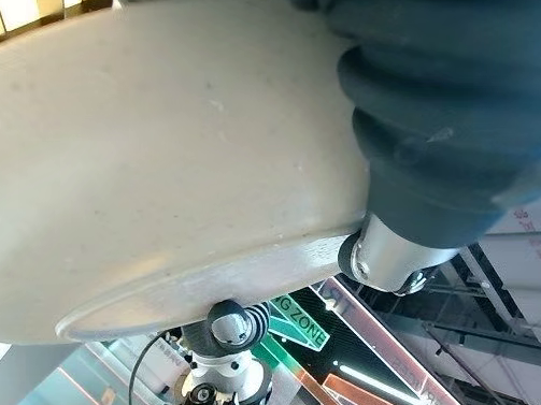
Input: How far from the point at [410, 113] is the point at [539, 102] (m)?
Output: about 0.026 m
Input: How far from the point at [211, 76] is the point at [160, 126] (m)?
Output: about 0.029 m
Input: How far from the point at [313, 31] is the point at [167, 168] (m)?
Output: about 0.086 m
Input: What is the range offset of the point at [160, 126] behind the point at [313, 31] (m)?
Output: about 0.049 m
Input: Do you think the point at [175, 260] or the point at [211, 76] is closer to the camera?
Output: the point at [211, 76]
